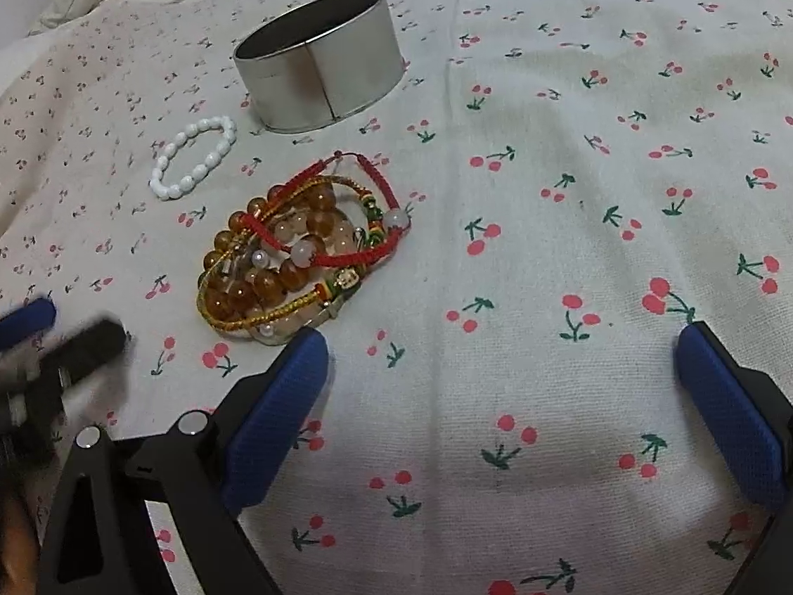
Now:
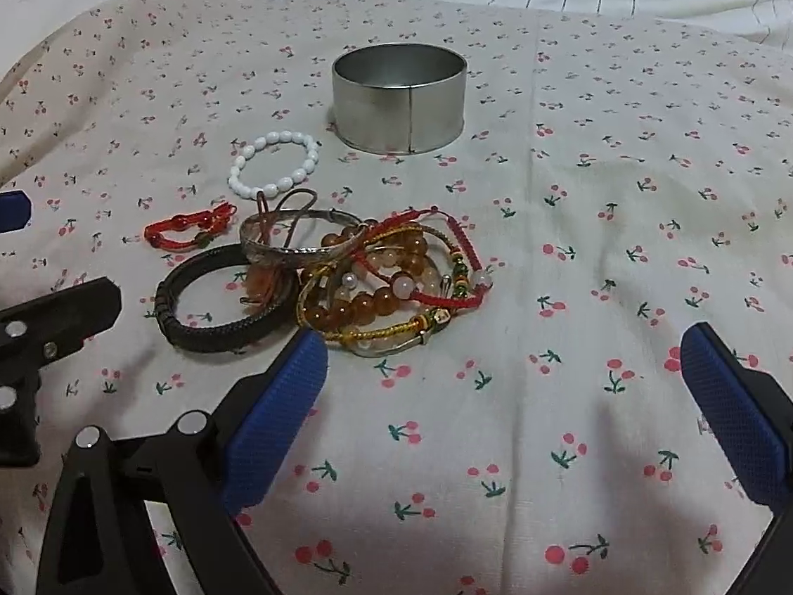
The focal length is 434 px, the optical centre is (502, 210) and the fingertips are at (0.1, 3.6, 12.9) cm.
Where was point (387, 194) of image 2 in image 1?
[297, 154]
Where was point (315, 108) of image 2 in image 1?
[231, 88]
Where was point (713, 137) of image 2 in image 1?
[671, 0]
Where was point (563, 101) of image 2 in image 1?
[491, 3]
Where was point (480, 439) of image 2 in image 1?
[390, 437]
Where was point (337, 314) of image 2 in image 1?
[235, 298]
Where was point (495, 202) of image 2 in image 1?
[409, 128]
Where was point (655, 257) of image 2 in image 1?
[619, 150]
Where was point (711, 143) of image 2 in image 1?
[669, 5]
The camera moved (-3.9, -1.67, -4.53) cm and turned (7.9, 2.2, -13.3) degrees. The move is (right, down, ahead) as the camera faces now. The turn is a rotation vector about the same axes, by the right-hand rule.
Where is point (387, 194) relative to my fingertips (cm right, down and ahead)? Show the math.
Match in image 1: (297, 154)
Lens distortion: too large to triangulate
Estimated depth ≈ 24.8 cm
Right of the camera ≈ -6.7 cm
Down from the camera ≈ -1.0 cm
Offset = (right, down, depth) − fingertips = (-6.7, -1.0, 24.8) − (0.1, 3.6, 12.9) = (-6.8, -4.6, 11.9) cm
If I closed now, would that point be between the fingertips? no
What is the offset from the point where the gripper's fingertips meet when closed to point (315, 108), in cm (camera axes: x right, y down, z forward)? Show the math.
Match in image 1: (231, 88)
Lens distortion: too large to triangulate
Estimated depth ≈ 31.7 cm
Right of the camera ≈ -14.9 cm
Down from the camera ≈ -8.2 cm
Offset = (right, down, depth) − fingertips = (-14.9, -8.2, 31.7) − (0.1, 3.6, 12.9) = (-15.0, -11.8, 18.8) cm
If I closed now, would that point be between the fingertips? no
